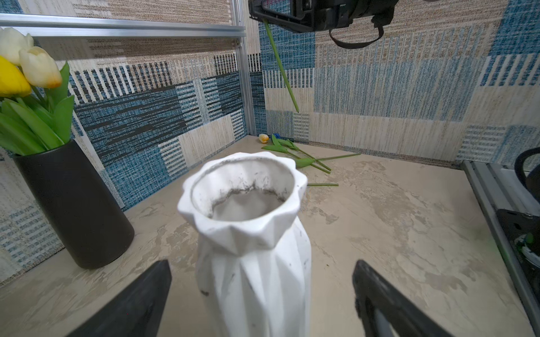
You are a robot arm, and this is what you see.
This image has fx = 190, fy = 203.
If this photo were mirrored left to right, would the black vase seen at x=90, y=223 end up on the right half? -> Yes.
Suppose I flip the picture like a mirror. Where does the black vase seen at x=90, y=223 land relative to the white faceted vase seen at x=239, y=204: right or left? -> Right.
